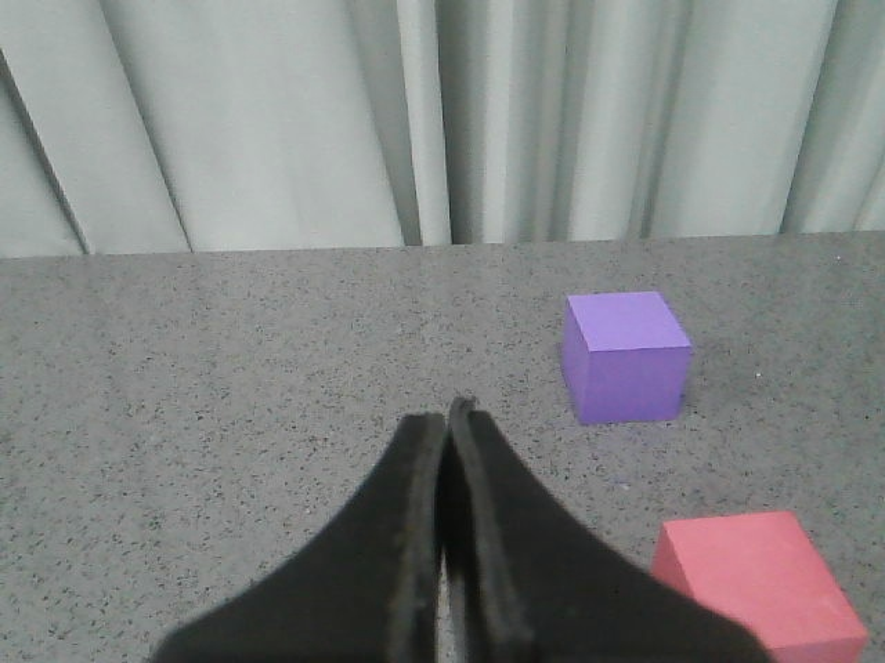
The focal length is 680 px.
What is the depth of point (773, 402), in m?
0.442
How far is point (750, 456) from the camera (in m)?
0.403
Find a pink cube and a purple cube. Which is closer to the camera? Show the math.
Pink cube: pixel (751, 567), depth ≈ 27.7 cm
Purple cube: pixel (625, 341), depth ≈ 40.0 cm
Comparison: 27.7 < 40.0
Closer: pink cube
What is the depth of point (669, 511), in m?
0.370
